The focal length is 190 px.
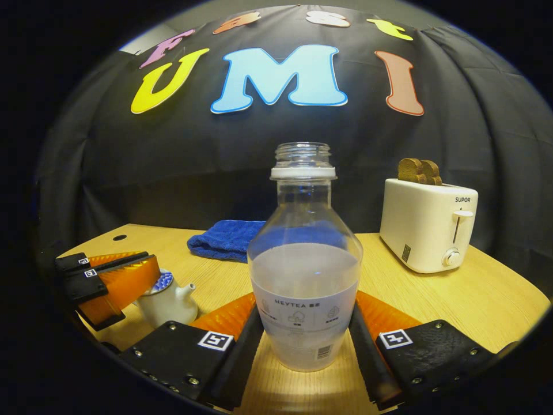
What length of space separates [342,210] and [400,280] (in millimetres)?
258

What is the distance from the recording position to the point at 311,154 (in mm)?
88

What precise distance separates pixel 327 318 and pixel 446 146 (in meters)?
0.626

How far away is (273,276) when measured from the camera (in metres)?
0.082

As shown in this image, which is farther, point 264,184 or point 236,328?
point 264,184

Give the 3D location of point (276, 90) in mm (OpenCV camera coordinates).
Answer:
(-13, -332, 373)

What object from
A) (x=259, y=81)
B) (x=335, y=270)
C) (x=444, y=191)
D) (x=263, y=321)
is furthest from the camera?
(x=259, y=81)

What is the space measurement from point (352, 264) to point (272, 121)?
0.412 meters

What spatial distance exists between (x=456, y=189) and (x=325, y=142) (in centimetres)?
30.8

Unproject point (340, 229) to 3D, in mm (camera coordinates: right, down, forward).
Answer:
(33, 13, 90)

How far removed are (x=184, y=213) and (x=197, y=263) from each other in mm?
234

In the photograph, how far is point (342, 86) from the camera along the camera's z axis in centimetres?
35.6

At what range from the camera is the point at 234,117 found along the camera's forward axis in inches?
15.67

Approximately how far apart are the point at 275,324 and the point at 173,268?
0.937 ft

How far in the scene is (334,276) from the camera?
7.7 centimetres

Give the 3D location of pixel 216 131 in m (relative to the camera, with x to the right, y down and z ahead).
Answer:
(-0.157, -0.216, 0.409)

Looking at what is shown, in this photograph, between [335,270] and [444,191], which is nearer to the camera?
[335,270]

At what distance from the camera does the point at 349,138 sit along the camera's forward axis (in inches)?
15.32

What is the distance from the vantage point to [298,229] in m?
0.088

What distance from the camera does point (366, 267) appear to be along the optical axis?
0.899ft

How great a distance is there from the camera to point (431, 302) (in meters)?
0.143

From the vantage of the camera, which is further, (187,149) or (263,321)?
(187,149)

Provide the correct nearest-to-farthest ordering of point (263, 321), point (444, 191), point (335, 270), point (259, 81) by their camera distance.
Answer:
point (335, 270), point (263, 321), point (444, 191), point (259, 81)
